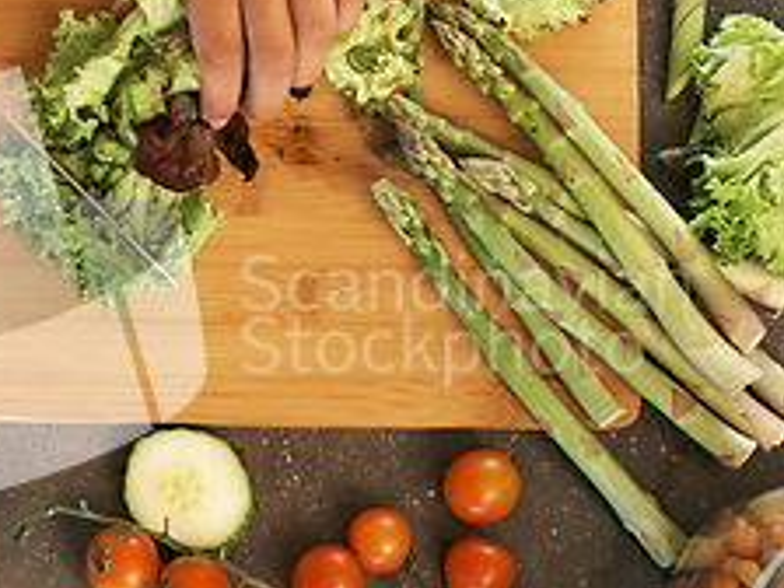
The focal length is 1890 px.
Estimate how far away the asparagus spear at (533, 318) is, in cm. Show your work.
Endpoints: (399, 135), (614, 424)
Actual size ≈ 14.8 cm
Size in pixels = √((614 - 399)² + (424 - 135)²) = 360 px
Depth = focal length × actual size / size in pixels = 1890 × 14.8 / 360 = 77.7 cm
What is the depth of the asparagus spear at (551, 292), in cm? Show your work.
Endpoints: (395, 139), (742, 463)
Actual size ≈ 19.5 cm
Size in pixels = √((742 - 395)² + (463 - 139)²) = 475 px
Depth = focal length × actual size / size in pixels = 1890 × 19.5 / 475 = 77.6 cm
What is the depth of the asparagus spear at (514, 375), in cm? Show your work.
Endpoints: (373, 185), (675, 561)
Actual size ≈ 19.8 cm
Size in pixels = √((675 - 373)² + (561 - 185)²) = 482 px
Depth = focal length × actual size / size in pixels = 1890 × 19.8 / 482 = 77.6 cm
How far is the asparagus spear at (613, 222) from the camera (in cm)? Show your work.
Endpoints: (432, 6), (743, 388)
Actual size ≈ 20.2 cm
Size in pixels = √((743 - 432)² + (388 - 6)²) = 493 px
Depth = focal length × actual size / size in pixels = 1890 × 20.2 / 493 = 77.4 cm
